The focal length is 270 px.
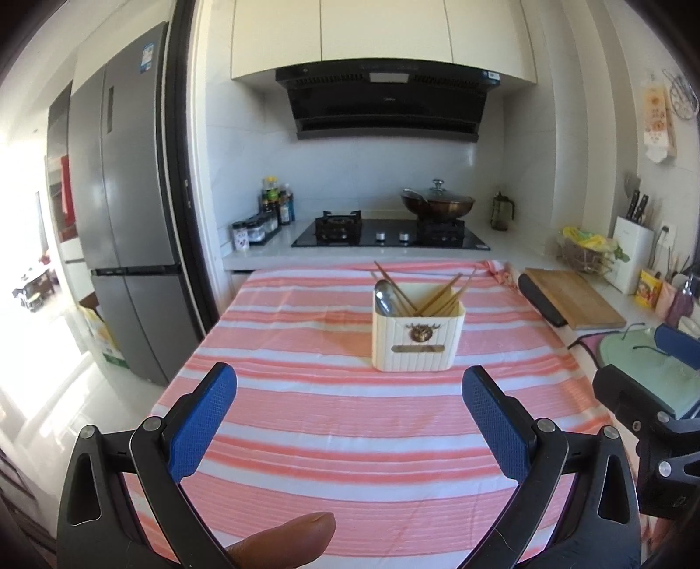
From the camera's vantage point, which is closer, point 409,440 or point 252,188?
point 409,440

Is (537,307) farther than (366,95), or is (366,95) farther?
(366,95)

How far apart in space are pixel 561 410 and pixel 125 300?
5.516 ft

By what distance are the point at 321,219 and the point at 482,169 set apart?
2.924ft

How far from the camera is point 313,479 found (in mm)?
300

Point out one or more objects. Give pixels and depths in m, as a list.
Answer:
- grey fridge [127,210]: 0.814 m
- lidded wok [437,203]: 0.933 m
- striped cloth [332,420]: 0.395 m
- black hob [389,233]: 1.086 m
- holder [417,335]: 0.443 m
- wooden board [573,298]: 0.535 m

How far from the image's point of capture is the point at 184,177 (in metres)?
0.723

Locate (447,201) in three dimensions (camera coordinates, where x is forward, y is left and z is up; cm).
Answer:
(93.3, -37.8, 33.6)

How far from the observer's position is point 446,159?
1.207 meters

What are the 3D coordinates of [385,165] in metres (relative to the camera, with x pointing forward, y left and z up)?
(1.264, -0.192, 0.632)

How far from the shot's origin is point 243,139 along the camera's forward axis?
0.994 metres

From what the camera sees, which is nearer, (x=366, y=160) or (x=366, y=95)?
(x=366, y=95)

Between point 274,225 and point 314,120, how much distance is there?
54.1 cm

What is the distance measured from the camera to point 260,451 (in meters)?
0.338

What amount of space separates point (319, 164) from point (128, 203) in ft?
3.100

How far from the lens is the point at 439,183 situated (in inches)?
40.51

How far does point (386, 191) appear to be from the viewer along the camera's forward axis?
4.349 ft

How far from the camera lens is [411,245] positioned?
0.959 meters
